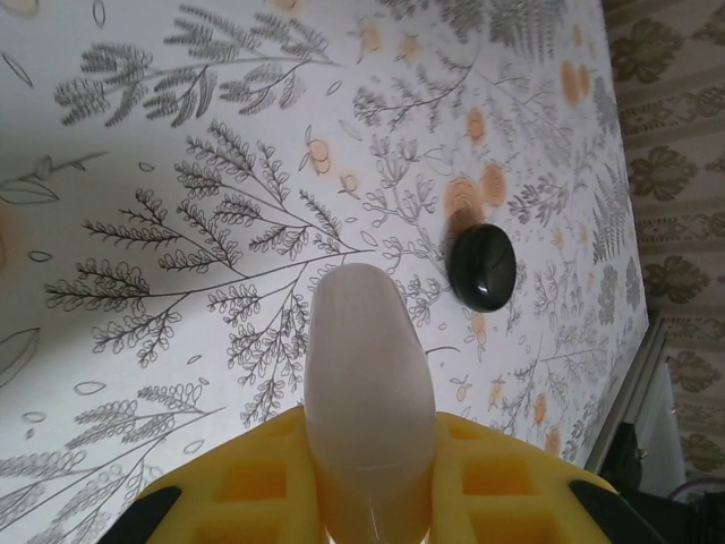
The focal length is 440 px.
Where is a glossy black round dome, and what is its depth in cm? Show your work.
Position in the image: (482, 265)
Opposite edges: (482, 224), (482, 311)
Apparent span = 311 − 224 = 87 px
Real span ≈ 4.6 cm
Depth = focal length × real span ÷ apparent span = 440 × 4.6 ÷ 87 = 23.3 cm
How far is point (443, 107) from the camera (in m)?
0.242
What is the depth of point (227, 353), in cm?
14.7
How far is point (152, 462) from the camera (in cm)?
12.9
